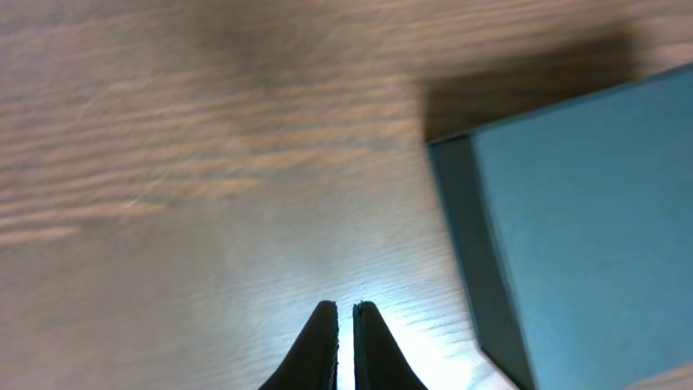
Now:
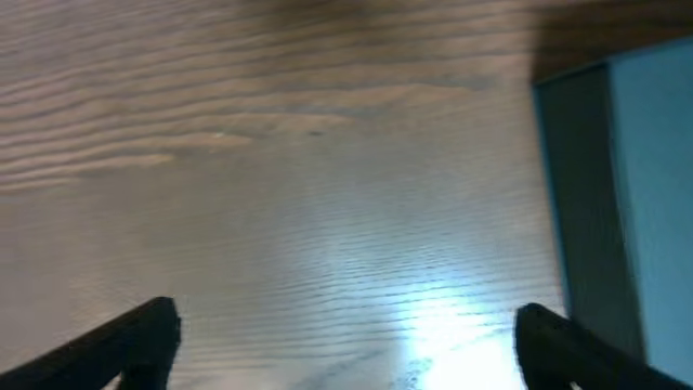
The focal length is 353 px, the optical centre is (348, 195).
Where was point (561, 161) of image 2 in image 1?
[454, 210]
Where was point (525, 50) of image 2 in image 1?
[416, 115]
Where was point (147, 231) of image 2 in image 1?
[48, 310]
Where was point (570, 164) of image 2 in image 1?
[460, 213]
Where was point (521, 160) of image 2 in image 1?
[423, 210]
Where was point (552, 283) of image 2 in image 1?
[463, 318]
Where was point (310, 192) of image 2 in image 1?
[229, 254]
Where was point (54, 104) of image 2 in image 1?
out of view
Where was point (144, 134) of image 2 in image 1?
[45, 207]
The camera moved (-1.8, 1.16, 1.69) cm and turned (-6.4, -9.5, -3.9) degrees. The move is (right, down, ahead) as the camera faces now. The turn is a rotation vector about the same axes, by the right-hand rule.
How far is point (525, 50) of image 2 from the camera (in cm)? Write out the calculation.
In image 1: (416, 115)
Lens distortion: small
Without the rotation = (416, 115) rotated by (6.4, 9.5, 3.9) degrees = (490, 74)
Disparity in x = 490 - 525 = -35 px
Pixels from centre = 490 - 348 = 142 px
Depth = (focal length * move right - pixels from centre * move ahead) / disparity = (353 * (-1.8) - 142 * 1.69) / (-35) = (-635.4 - 239.98) / (-35) = -875.38 / (-35) = 25.0 cm
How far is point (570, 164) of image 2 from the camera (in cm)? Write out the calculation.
In image 1: (460, 213)
Lens distortion: small
Without the rotation = (460, 213) rotated by (6.4, 9.5, 3.9) degrees = (528, 184)
Disparity in x = 528 - 570 = -42 px
Pixels from centre = 528 - 348 = 180 px
Depth = (focal length * move right - pixels from centre * move ahead) / disparity = (353 * (-1.8) - 180 * 1.69) / (-42) = (-635.4 - 304.2) / (-42) = -939.6 / (-42) = 22.4 cm
